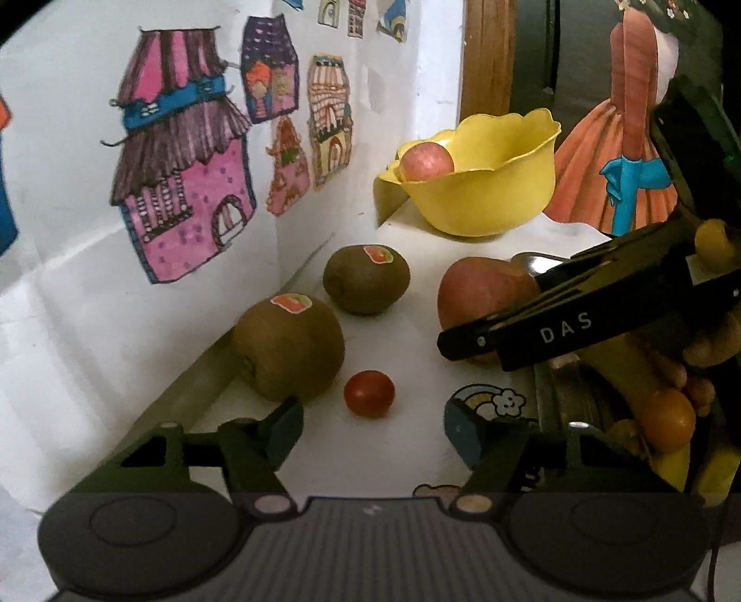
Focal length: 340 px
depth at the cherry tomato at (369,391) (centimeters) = 17
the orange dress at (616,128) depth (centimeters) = 56
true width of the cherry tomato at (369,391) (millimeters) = 26
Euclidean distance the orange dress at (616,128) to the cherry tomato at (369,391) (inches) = 33
